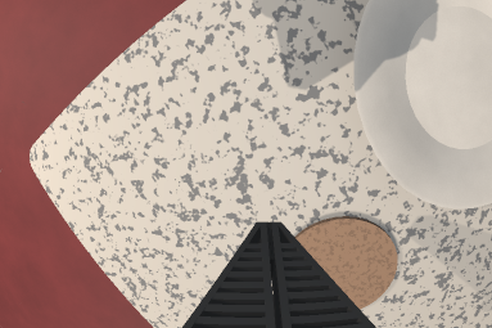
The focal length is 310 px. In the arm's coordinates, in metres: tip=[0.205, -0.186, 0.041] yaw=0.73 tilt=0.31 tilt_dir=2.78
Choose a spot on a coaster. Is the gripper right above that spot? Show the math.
Coaster: at (352, 255)
Going straight down, the gripper lands at: (276, 180)
Offset right in the picture ≈ 0.055 m
Offset up in the picture ≈ -0.052 m
Picture right, in the arm's axes = (cos(yaw), sin(yaw)) = (cos(0.73), sin(0.73)) = (0.745, 0.667)
Picture up, in the arm's axes = (-sin(yaw), cos(yaw)) = (-0.667, 0.745)
Move = offset right × picture right + offset up × picture up = 0.055 × (0.745, 0.667) + (-0.052) × (-0.667, 0.745) = (0.076, -0.002) m
Goal = tip + move = (0.205, -0.186) + (0.076, -0.002) = (0.281, -0.188) m
Distance to move = √(0.076² + (-0.002)²) = 0.076 m
Lined up (within 0.02 m)? 0.076 ≥ 0.02, so no
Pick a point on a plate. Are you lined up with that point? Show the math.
Plate: at (457, 76)
Going straight down, the gripper lands at: (276, 180)
Offset right in the picture ≈ 0.114 m
Offset up in the picture ≈ 0.073 m
Picture right, in the arm's axes = (cos(yaw), sin(yaw)) = (cos(0.73), sin(0.73)) = (0.745, 0.667)
Picture up, in the arm's axes = (-sin(yaw), cos(yaw)) = (-0.667, 0.745)
Move = offset right × picture right + offset up × picture up = 0.114 × (0.745, 0.667) + 0.073 × (-0.667, 0.745) = (0.036, 0.130) m
Goal = tip + move = (0.205, -0.186) + (0.036, 0.130) = (0.241, -0.056) m
Distance to move = √(0.036² + 0.130²) = 0.135 m
Lined up (within 0.02 m)? 0.135 ≥ 0.02, so no
